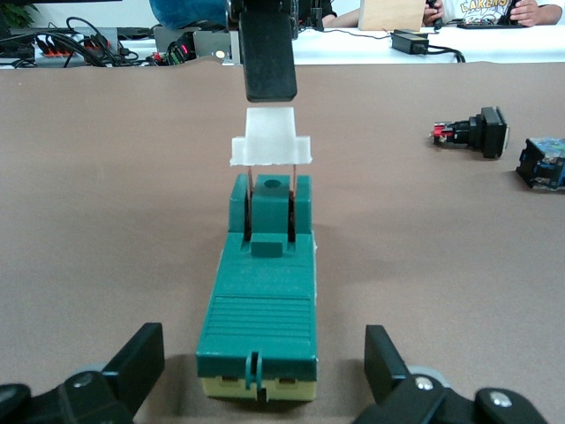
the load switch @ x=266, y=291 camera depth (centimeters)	14.3
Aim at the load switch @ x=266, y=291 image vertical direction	up
